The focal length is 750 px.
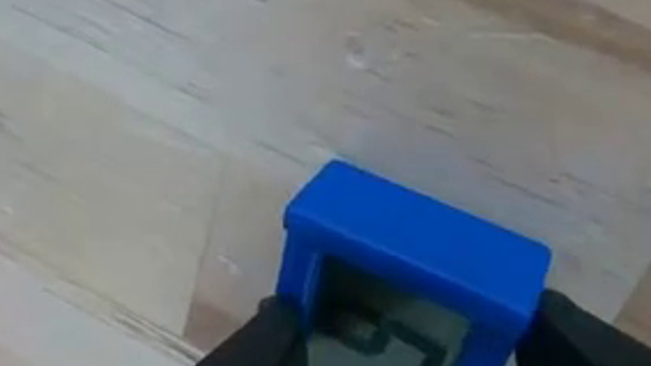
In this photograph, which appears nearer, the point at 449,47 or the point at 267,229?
the point at 449,47

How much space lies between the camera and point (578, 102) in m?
0.098

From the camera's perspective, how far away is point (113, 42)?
0.398 ft

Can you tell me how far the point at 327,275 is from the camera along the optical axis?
97 millimetres

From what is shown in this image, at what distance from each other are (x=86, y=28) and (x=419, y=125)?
57mm

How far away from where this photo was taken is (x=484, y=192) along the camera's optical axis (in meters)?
0.108

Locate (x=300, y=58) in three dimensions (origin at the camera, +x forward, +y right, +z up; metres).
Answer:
(0.111, -0.004, 0.018)

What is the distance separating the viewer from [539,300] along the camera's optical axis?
3.89 inches

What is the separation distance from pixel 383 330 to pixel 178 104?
0.168 feet

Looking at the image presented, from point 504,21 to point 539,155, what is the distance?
0.063 ft

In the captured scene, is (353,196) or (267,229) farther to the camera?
(267,229)

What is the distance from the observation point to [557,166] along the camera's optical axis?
4.05 inches

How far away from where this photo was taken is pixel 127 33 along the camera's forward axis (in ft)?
0.393

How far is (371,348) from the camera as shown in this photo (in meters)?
0.099

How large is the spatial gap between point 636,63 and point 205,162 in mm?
68

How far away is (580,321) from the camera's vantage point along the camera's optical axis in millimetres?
91

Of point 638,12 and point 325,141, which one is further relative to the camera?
point 325,141

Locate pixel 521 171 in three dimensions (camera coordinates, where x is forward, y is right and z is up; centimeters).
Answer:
(10.5, 2.8, 0.2)

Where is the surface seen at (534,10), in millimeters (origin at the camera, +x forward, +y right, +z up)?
(95, 27, 22)

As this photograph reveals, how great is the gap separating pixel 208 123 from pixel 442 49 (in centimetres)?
4.1
